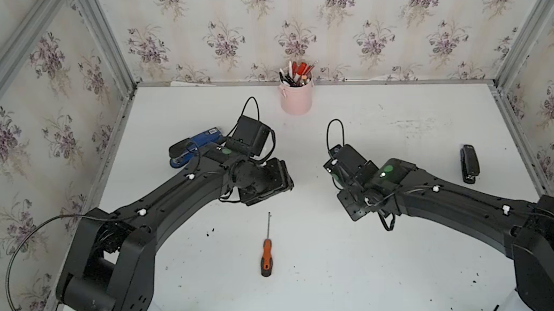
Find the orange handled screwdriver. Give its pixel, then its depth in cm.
(267, 262), 85.2 cm
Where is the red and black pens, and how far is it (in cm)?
(297, 75), 111.0 cm
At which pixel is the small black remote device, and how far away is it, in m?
(469, 159), 1.011 m
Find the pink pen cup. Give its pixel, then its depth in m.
(295, 100), 1.140 m
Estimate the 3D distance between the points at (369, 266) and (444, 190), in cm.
39.2
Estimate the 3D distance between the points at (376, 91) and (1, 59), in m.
0.94
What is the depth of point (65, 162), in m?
0.96
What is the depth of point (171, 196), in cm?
52.5
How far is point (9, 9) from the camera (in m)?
0.78
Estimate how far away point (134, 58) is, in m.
1.18
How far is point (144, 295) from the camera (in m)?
0.47
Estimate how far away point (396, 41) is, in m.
1.17
